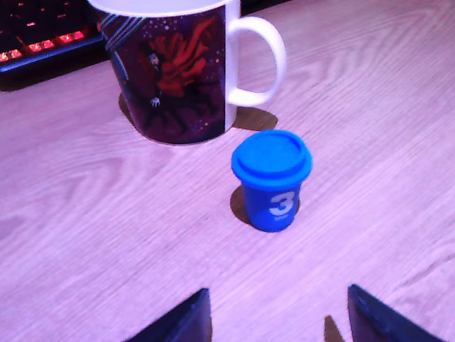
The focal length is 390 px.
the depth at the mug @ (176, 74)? 211 mm.
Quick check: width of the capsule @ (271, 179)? 33 mm.
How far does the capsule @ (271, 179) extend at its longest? 47 mm.
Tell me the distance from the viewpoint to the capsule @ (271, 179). 168 mm.
